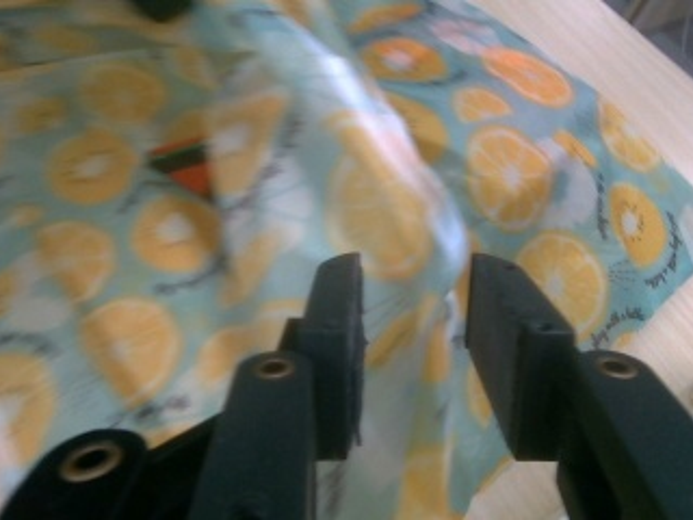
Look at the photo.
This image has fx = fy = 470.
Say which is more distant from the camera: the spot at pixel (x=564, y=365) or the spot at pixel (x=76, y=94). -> The spot at pixel (x=76, y=94).
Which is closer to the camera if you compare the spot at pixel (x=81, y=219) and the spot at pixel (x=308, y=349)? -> The spot at pixel (x=308, y=349).
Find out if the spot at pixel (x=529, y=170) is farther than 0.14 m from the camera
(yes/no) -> Yes.
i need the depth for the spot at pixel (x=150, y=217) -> 0.244 m.
